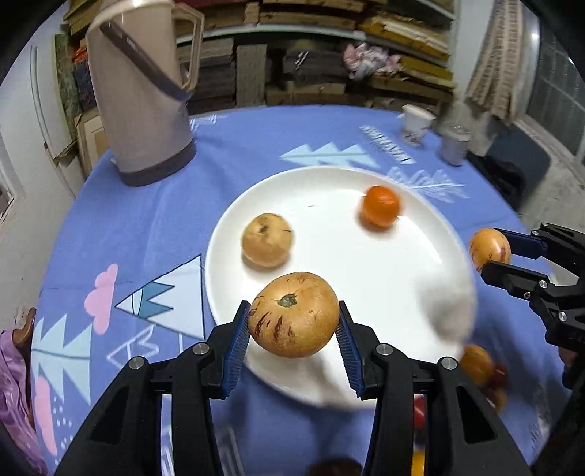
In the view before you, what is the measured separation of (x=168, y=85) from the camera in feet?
0.683

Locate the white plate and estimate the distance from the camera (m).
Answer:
(413, 278), 0.207 m

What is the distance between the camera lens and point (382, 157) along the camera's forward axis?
1.214ft

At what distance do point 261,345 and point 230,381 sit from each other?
30 millimetres

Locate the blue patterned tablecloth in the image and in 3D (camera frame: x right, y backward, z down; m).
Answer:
[256, 147], at (-0.067, -0.367, -0.182)

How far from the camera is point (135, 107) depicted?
211mm

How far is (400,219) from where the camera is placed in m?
0.251

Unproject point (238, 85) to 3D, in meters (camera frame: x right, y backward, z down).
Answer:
(-0.313, -0.995, -0.926)

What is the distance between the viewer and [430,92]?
1018 mm

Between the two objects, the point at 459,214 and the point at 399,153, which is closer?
the point at 459,214

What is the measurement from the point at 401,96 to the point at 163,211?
151.0 centimetres

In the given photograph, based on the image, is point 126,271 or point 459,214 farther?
point 459,214

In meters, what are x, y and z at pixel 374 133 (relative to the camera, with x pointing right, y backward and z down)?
(0.186, -0.442, -0.264)

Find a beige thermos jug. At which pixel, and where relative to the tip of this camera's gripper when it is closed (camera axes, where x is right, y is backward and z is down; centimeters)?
(140, 92), offset (-20.9, -6.6, -25.0)

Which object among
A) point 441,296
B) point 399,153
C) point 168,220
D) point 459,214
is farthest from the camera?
point 399,153

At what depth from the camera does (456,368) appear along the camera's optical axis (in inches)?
2.28

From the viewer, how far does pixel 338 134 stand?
0.418 meters

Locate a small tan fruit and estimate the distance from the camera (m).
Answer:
(267,240), 0.182 m

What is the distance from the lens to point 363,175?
0.862ft

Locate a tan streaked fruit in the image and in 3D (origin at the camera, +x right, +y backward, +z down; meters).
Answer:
[294,314], at (0.000, -0.097, 0.029)

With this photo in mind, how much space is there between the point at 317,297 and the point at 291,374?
74 millimetres

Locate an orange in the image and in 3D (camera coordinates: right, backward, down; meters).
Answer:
[380, 206], at (0.090, -0.219, -0.045)

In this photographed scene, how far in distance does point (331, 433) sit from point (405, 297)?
13.9cm
